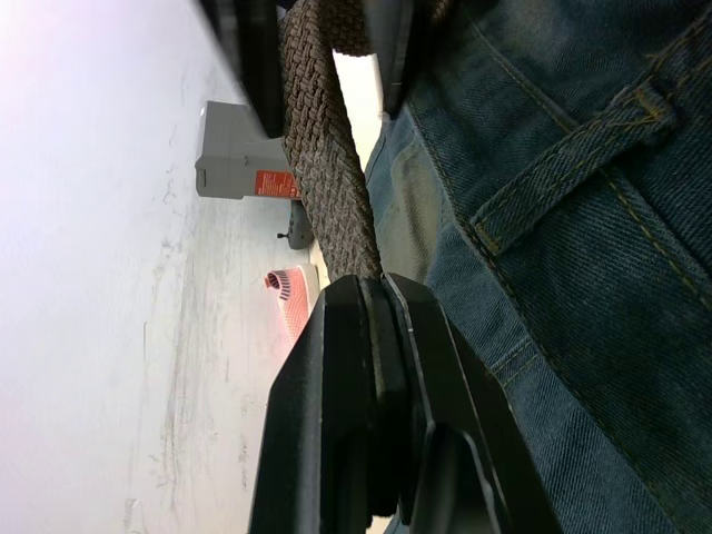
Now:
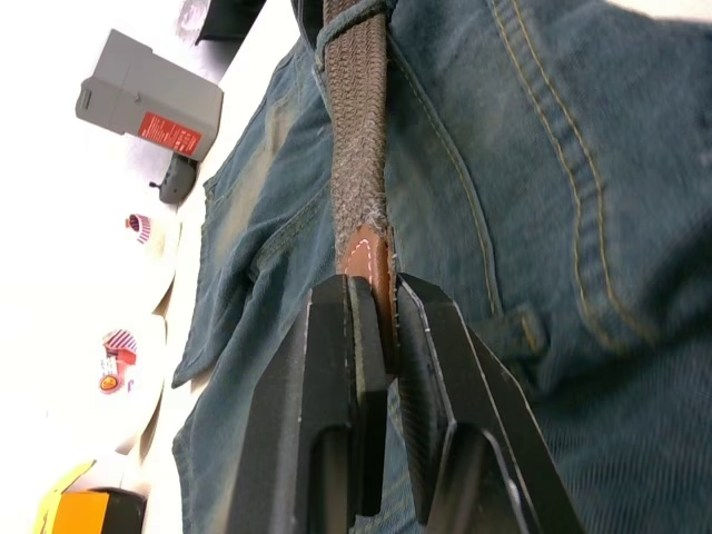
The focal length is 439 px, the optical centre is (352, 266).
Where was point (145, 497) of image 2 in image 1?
out of view
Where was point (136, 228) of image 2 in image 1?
[276, 285]
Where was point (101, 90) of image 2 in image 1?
[213, 165]
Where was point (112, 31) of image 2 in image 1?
[208, 103]
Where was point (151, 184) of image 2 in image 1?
[279, 235]
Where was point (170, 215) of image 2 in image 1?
[304, 261]
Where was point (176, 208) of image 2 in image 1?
[307, 253]
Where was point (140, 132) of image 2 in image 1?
[256, 191]
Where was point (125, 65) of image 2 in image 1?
[226, 132]
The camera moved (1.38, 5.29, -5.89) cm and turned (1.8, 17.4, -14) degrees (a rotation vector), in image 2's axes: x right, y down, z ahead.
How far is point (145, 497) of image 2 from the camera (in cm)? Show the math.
Same point in image 1: out of view, so can't triangulate
Depth by eye ~ 43.3 cm
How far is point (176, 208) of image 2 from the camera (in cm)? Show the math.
Same point in image 1: (307, 253)
Lens distortion: small
With the camera's turn undone = (307, 253) rotated by (-1.8, -17.4, 14) degrees = (168, 238)
Disparity in y = 238 - 208 = 30 px
Pixels from centre = 238 - 266 = -28 px
Depth = (focal length * move down - pixels from centre * move ahead) / disparity = (439 * 5.29 - (-28) * (-5.89)) / 30 = (2322.31 - 164.92) / 30 = 2157.39 / 30 = 71.9 cm
